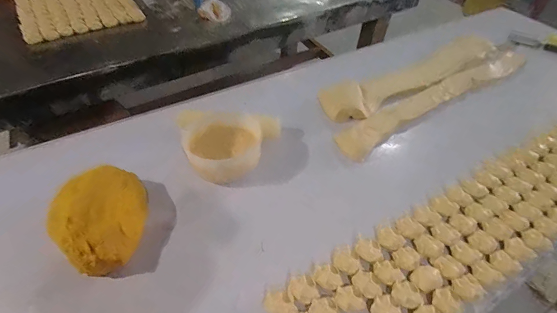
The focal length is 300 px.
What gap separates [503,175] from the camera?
73.8 centimetres

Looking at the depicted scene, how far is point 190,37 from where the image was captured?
3.753 ft

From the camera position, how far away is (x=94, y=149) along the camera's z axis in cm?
72.8

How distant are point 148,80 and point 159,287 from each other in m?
0.840

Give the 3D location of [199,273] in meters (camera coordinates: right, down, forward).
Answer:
(-0.147, 0.219, 0.567)

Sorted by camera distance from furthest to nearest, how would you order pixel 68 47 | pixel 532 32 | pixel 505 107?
pixel 532 32 > pixel 68 47 > pixel 505 107

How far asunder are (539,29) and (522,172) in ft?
2.698

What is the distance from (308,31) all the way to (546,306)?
1.554 meters

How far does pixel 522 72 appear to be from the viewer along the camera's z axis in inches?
40.09

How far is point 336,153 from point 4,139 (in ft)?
3.293

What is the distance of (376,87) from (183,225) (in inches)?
25.75

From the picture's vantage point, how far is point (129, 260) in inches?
22.16

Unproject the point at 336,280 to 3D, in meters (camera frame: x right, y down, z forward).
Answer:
(0.105, 0.226, 0.553)

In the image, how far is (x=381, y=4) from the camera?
4.751 feet

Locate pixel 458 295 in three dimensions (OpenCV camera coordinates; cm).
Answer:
(32.3, 24.9, 54.7)

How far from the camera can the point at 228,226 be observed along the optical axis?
2.053 feet

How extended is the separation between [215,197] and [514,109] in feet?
2.931

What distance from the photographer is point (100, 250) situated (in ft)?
1.736

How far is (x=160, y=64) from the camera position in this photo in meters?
1.121

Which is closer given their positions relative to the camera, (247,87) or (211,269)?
(211,269)

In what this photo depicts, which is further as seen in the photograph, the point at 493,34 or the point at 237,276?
the point at 493,34

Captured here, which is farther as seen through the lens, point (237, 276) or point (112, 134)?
point (112, 134)

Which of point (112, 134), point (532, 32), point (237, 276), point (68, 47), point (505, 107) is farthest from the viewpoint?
point (532, 32)
